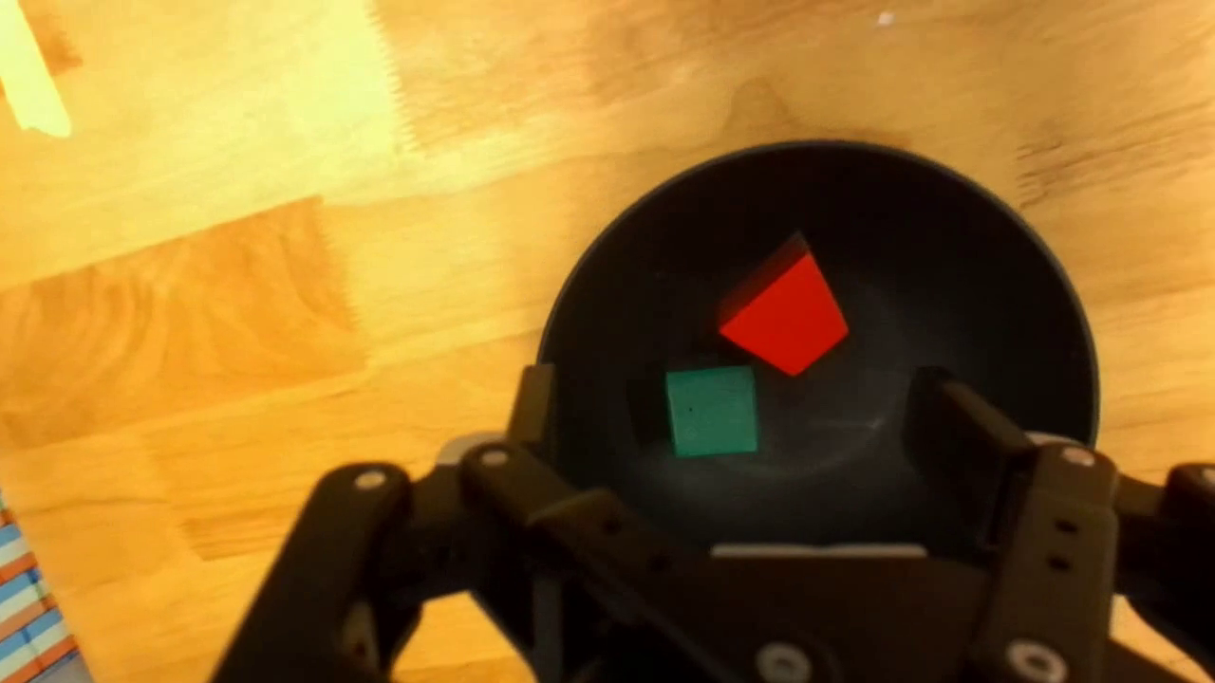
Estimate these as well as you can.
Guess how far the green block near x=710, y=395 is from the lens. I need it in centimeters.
27.1
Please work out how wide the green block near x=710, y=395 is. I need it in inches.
1.3
